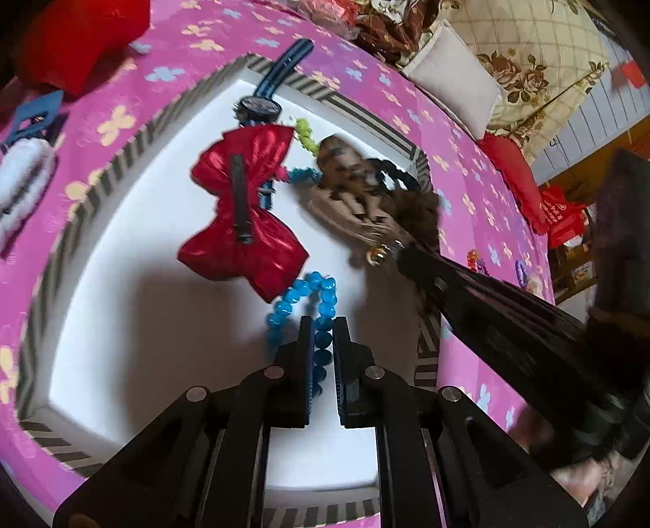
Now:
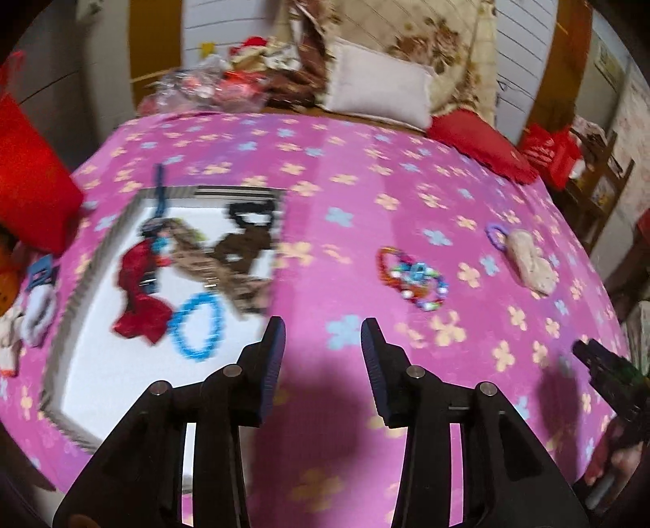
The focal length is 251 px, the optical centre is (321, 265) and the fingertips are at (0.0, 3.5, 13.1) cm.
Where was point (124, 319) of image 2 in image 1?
[218, 241]
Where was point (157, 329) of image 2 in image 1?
[285, 277]
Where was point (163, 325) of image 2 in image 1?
[292, 273]
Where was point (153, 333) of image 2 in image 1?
[276, 281]
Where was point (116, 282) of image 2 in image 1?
[200, 170]
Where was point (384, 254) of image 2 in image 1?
[474, 258]
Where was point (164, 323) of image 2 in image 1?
[292, 272]
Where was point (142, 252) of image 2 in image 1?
[272, 141]
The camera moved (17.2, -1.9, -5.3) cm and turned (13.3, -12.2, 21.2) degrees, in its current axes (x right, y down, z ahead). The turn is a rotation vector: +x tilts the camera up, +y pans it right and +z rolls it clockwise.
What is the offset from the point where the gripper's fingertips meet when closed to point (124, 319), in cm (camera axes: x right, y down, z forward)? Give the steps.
Match in image 1: (218, 241)
Lens distortion: too large to triangulate
Depth by eye ≈ 18.6 cm
Right of the camera ≈ -19.4 cm
Down from the camera ≈ 5.3 cm
Offset = (right, down, depth) - fingertips = (-19.4, 5.3, 18.6) - (0.0, 3.5, 13.1) = (-19.4, 1.8, 5.5) cm
Between the fingers? no
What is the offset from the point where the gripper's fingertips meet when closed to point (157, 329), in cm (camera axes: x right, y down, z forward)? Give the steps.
Match in image 1: (285, 277)
Lens distortion: too large to triangulate
Depth by eye ≈ 19.3 cm
Right of the camera ≈ -15.4 cm
Down from the camera ≈ 6.0 cm
Offset = (right, down, depth) - fingertips = (-15.4, 6.0, 19.3) - (0.0, 3.5, 13.1) = (-15.4, 2.5, 6.2) cm
Between the fingers? no
